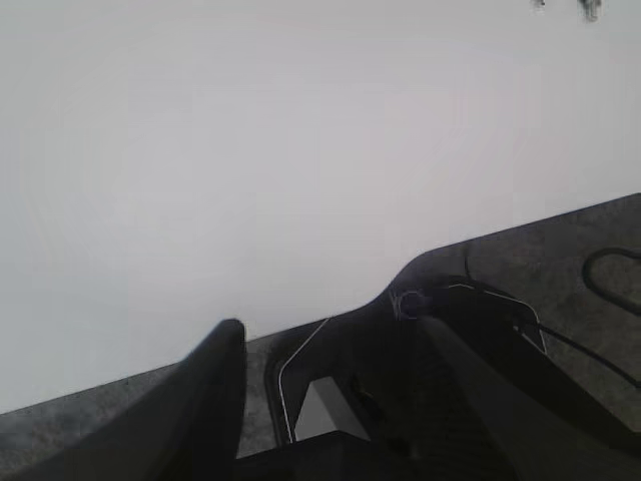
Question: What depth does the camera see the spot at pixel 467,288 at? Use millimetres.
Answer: Close to 982 millimetres.

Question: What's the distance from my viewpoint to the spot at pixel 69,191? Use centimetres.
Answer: 30.8 centimetres, roughly.

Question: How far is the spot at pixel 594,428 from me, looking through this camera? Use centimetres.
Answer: 53.4 centimetres.

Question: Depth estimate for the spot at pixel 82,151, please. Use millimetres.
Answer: About 311 millimetres from the camera.

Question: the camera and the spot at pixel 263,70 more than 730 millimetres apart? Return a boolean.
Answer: false

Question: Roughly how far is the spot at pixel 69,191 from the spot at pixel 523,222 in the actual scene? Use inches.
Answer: Around 12.0 inches, point to point.

